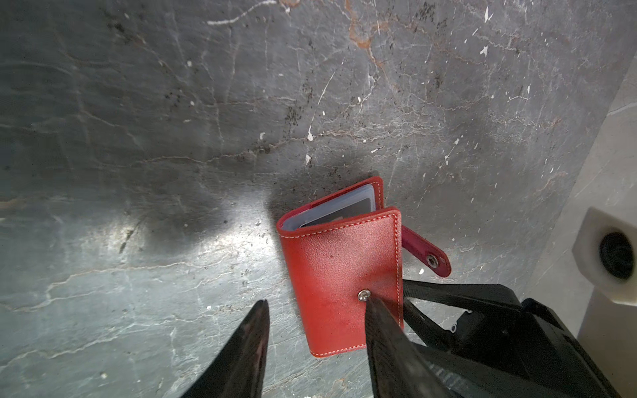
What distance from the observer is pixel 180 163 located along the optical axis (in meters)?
0.102

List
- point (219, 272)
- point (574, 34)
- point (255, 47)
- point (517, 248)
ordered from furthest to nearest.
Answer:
point (517, 248) → point (574, 34) → point (219, 272) → point (255, 47)

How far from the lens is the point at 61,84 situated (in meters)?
0.078

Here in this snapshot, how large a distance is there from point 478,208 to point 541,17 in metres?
0.193

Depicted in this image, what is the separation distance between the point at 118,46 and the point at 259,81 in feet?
0.174

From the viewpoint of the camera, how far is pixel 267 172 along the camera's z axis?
12.4cm

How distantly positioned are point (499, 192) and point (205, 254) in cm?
34.3

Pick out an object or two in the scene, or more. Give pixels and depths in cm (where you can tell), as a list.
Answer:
- snap stud (364,294)
- unsnapped strap (427,254): 15.7 cm

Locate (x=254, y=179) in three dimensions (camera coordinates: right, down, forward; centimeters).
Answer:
(-3.4, -0.5, 12.1)

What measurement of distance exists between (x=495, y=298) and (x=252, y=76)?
187 mm

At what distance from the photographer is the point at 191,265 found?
0.117m

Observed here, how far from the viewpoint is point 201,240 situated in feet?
0.380

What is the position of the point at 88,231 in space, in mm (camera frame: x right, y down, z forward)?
(-96, 17, 93)

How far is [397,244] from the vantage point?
0.427 feet

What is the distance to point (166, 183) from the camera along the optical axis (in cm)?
10.2

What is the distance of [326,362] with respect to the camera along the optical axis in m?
0.200

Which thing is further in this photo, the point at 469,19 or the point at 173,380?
the point at 469,19

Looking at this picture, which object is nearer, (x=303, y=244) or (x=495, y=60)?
(x=303, y=244)
